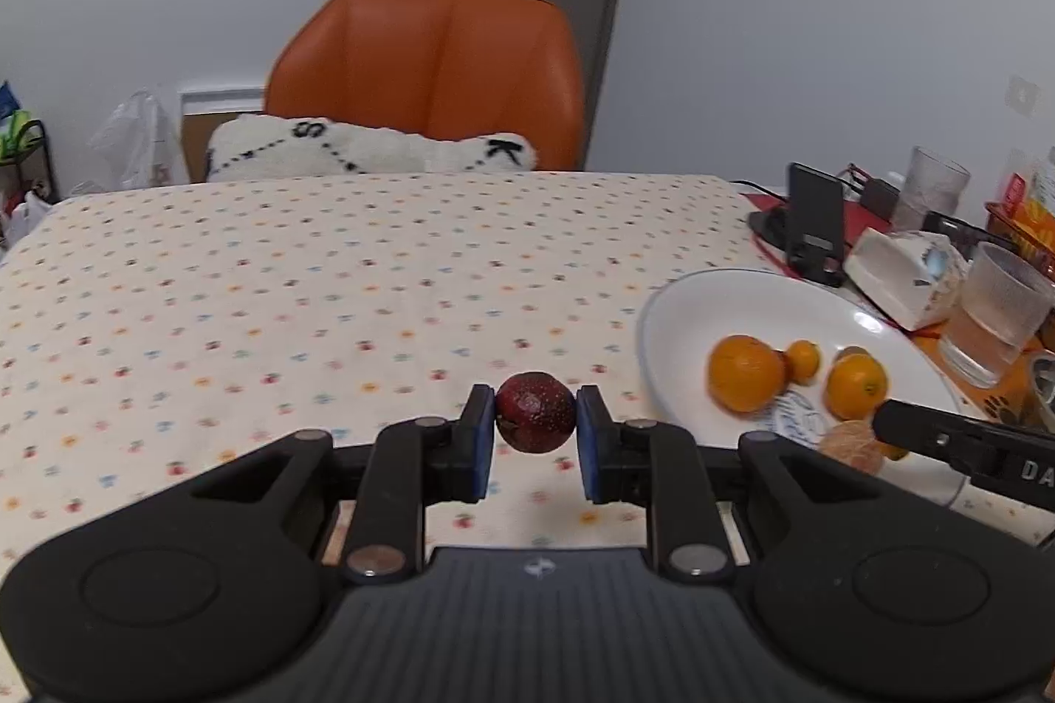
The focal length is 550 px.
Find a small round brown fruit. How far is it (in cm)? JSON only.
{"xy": [533, 403], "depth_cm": 14.4}
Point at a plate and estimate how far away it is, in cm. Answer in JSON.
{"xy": [697, 310], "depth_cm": 32.3}
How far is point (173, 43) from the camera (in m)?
1.254
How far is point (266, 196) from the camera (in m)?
0.420
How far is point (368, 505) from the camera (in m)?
0.073
